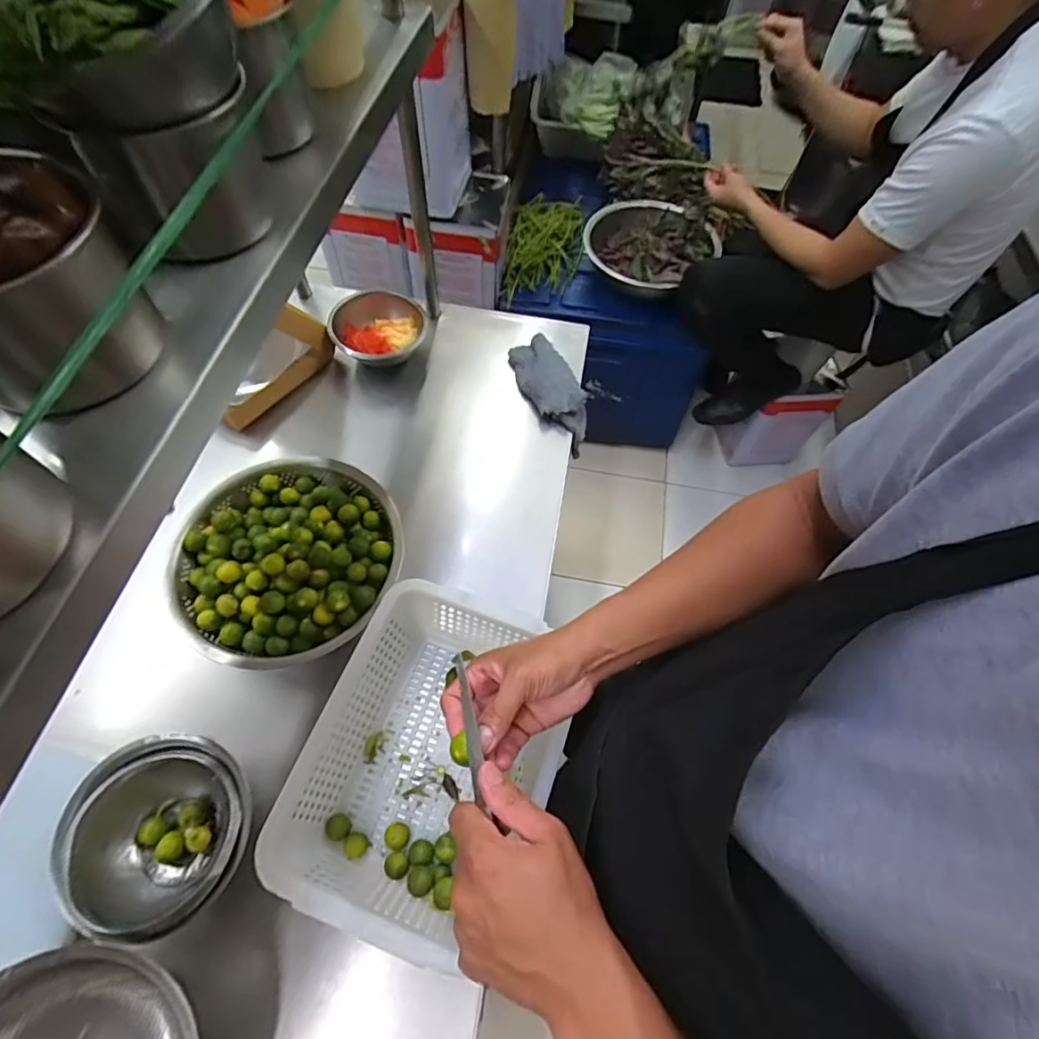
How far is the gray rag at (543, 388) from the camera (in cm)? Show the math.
Edges: (509, 349), (583, 440)
Real size ≈ 19.1 cm
Size in pixels = √((583 - 509)² + (440 - 349)²) = 117 px
Focal length ≈ 530 px
Distance from the camera = focal length · real size / size in pixels = 530 · 19.1 / 117 = 86.5 cm
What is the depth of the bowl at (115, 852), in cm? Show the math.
Edges: (150, 736), (150, 941)
Real size ≈ 20.3 cm
Size in pixels = 941 - 736 = 205 px
Distance from the camera = focal length · real size / size in pixels = 530 · 20.3 / 205 = 52.5 cm
